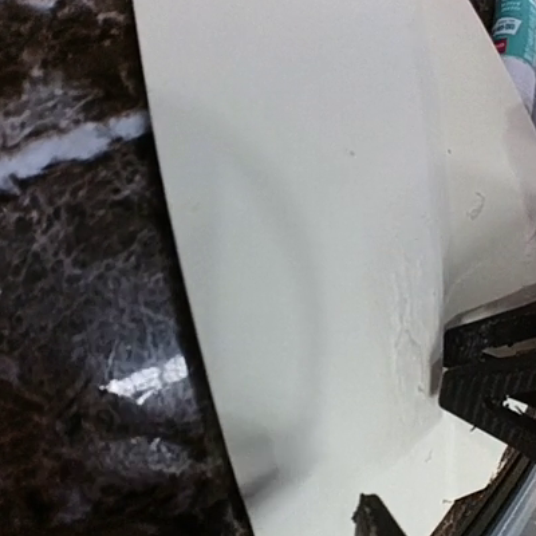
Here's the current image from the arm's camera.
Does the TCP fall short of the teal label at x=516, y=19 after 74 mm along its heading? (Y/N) Y
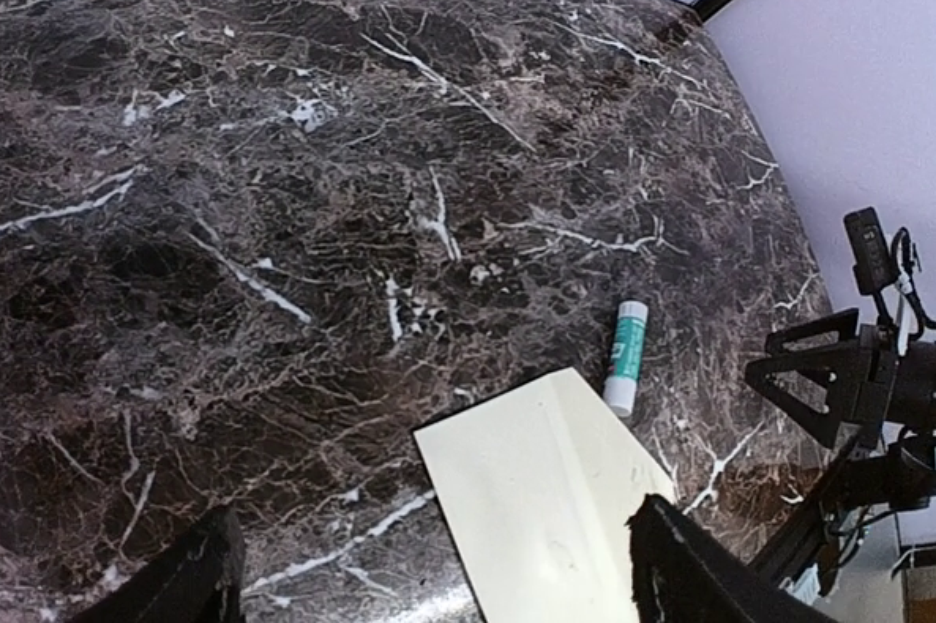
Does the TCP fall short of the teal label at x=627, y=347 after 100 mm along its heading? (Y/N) Y
